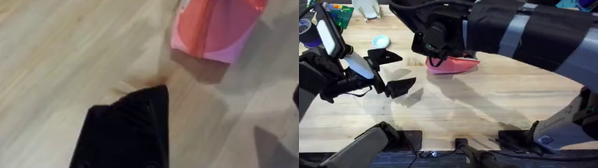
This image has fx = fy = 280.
Q1. does pixel (x=128, y=89) sit closer to the lens than the bag at (x=228, y=22) does
Write 1 for yes and 0 for no.
A1. 0

Q2. Tell me by how much pixel (x=5, y=26) is farther from the camera than pixel (x=182, y=50). Use millimeters.
A2. about 58 mm

Q3. What distance separates pixel (x=223, y=46) from the camera? Use millimeters.
A3. about 293 mm

Q4. Quick one: depth of pixel (x=293, y=138)? Use millimeters.
A4. about 296 mm

Q5. Pixel (x=174, y=33) is how far from the camera? Use millimeters.
A5. about 323 mm

Q6. what is distance of pixel (x=293, y=110) to the camera
Use millimeters.
A6. about 309 mm

Q7. What's the as-the-crow-flies distance from the bag at (x=228, y=22) to pixel (x=293, y=138)? Use millimeters.
A7. about 141 mm

